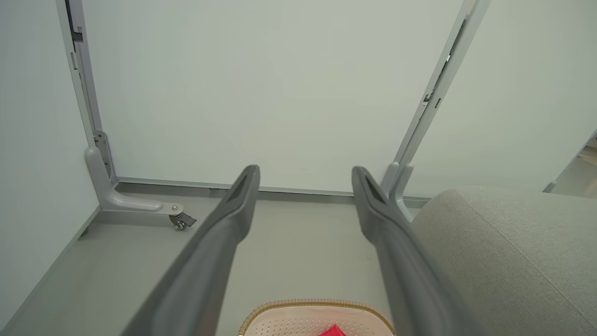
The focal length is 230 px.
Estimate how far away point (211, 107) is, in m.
0.656
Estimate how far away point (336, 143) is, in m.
0.789
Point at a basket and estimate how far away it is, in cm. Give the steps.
Location: (317, 315)
Edge pixels: (246, 317), (385, 317)
Apparent size = 385 - 246 = 139 px
Physical size ≈ 26.4 cm
Distance = focal length · physical size / apparent size = 230 · 26.4 / 139 = 43.7 cm
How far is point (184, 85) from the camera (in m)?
0.614
